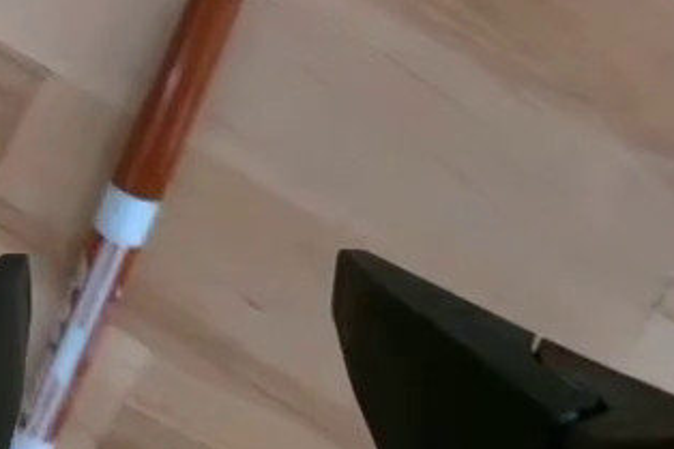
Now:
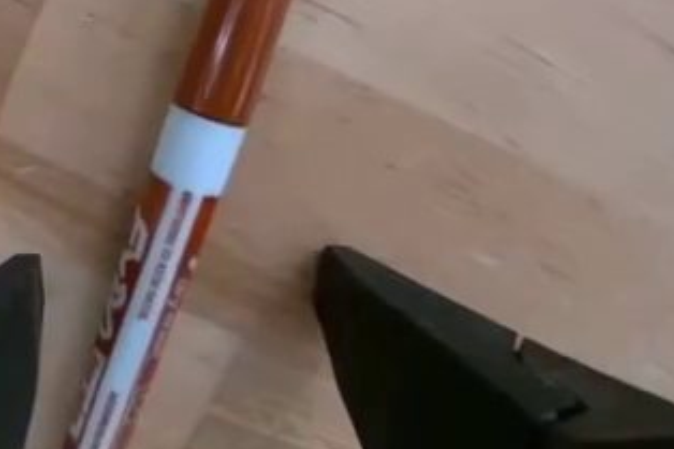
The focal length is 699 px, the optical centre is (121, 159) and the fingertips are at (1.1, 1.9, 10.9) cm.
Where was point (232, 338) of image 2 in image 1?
[145, 349]
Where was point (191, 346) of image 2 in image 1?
[116, 353]
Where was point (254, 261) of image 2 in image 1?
[166, 294]
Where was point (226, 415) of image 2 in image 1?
[139, 407]
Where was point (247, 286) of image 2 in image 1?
[160, 313]
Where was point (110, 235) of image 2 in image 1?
[63, 267]
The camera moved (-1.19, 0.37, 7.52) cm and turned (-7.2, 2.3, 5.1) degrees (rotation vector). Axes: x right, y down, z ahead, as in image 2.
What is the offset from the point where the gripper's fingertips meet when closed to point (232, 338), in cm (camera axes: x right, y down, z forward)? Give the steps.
In image 1: (145, 349)
Lens distortion: small
Without the rotation = (145, 349) rotated by (7.2, -2.3, -5.1) degrees = (129, 256)
Shift in x = 129 − 232 = -103 px
Pixels from centre = 129 − 121 = 8 px
Depth = (focal length × move right − pixels from centre × move ahead) ÷ shift = (699 × (-1.19) − 8 × 7.52) ÷ (-103) = (-831.81 − 60.16) ÷ (-103) = -891.97 ÷ (-103) = 8.7 cm
Right of the camera = (x − centre x) × depth ÷ focal length = (232 − 121) × 8.7 ÷ 699 = 1.4 cm
Down from the camera = (y − centre y) × depth ÷ focal length = (338 − 159) × 8.7 ÷ 699 = 2.2 cm
From the fingertips = (right, down, depth) − fingertips = (1.4, 2.2, 8.7) − (1.1, 1.9, 10.9) = (0.3, 0.3, -2.2) cm
Is that point where the fingertips would close? yes
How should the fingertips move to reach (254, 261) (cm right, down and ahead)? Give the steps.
In image 1: (166, 294)
Lens distortion: small
Without the rotation = (166, 294) rotated by (7.2, -2.3, -5.1) degrees = (145, 201)
Shift in x = 145 − 254 = -109 px
Pixels from centre = 145 − 121 = 24 px
Depth = (focal length × move right − pixels from centre × move ahead) ÷ shift = (699 × (-1.19) − 24 × 7.52) ÷ (-109) = (-831.81 − 180.48) ÷ (-109) = -1012.29 ÷ (-109) = 9.3 cm
Right of the camera = (x − centre x) × depth ÷ focal length = (254 − 121) × 9.3 ÷ 699 = 1.8 cm
Down from the camera = (y − centre y) × depth ÷ focal length = (261 − 159) × 9.3 ÷ 699 = 1.4 cm
From the fingertips = (right, down, depth) − fingertips = (1.8, 1.4, 9.3) − (1.1, 1.9, 10.9) = (0.7, -0.5, -1.6) cm
Is that point where the fingertips would close? maybe
